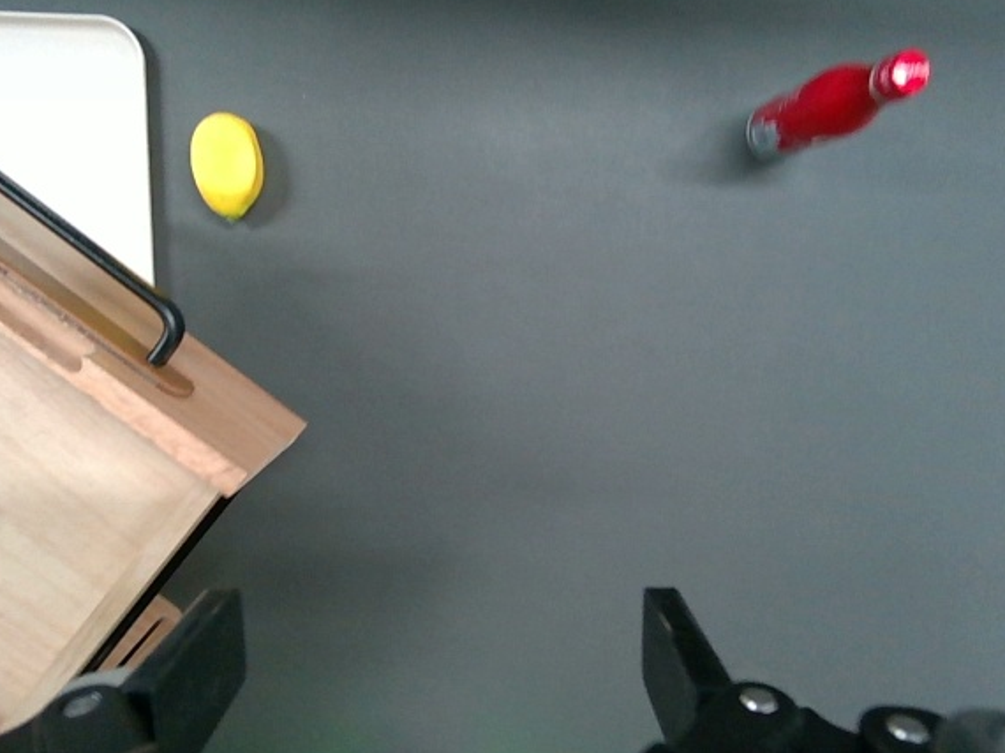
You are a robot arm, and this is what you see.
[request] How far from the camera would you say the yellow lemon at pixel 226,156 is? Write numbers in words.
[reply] fifty-five centimetres
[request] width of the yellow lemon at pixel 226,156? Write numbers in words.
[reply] six centimetres
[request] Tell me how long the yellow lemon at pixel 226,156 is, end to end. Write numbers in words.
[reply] eight centimetres
